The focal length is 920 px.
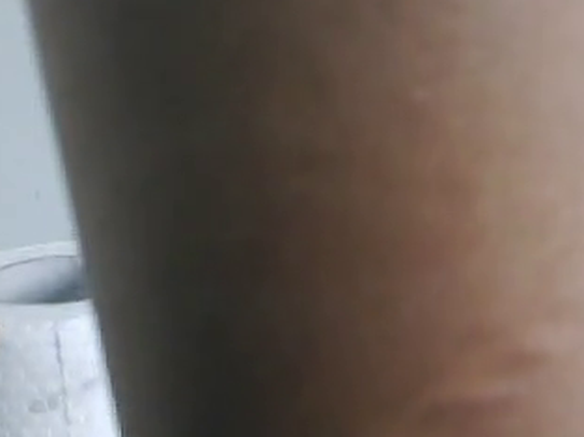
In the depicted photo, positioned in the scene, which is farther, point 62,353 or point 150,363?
point 62,353

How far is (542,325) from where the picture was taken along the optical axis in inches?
2.64

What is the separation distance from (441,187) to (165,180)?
19 millimetres

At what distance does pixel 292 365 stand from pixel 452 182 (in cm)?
1.8

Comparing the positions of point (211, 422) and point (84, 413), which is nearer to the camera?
point (211, 422)

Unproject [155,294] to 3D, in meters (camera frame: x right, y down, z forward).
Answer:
(-0.010, 0.006, 0.070)

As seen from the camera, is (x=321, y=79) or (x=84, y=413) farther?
(x=84, y=413)

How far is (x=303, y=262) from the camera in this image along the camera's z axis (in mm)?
63

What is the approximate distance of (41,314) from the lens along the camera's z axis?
31.8cm

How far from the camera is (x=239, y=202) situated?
0.208 ft

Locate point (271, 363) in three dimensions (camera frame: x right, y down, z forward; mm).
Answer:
(-1, 10, 67)

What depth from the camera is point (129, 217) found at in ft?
0.225

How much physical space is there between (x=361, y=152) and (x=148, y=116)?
0.58 inches

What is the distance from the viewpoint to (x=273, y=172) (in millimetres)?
62

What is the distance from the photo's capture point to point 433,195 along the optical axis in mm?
61

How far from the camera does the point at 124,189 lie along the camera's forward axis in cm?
6.8

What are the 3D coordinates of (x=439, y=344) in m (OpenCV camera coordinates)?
(0.011, 0.009, 0.065)

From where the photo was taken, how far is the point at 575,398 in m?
0.071

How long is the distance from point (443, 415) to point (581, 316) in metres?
0.013

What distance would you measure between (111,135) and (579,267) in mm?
35

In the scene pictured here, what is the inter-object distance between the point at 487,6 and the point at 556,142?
0.011 meters
